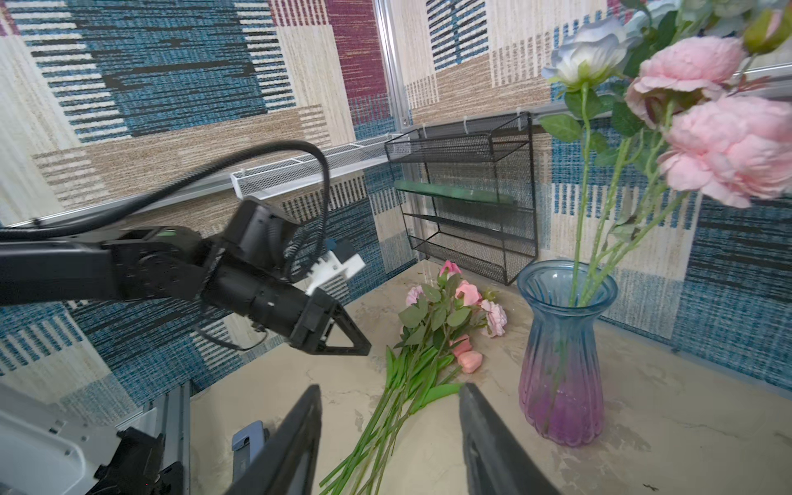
> Which side of the pink flower at (716,167) do I put my fingers on to slide it closer to the gripper, left or right, in the camera view?
1: right 2: left
1
> To drop the pink flower at (716,167) out of the shot soonest, which way should the camera pan, left or right?
1: right 2: left
2
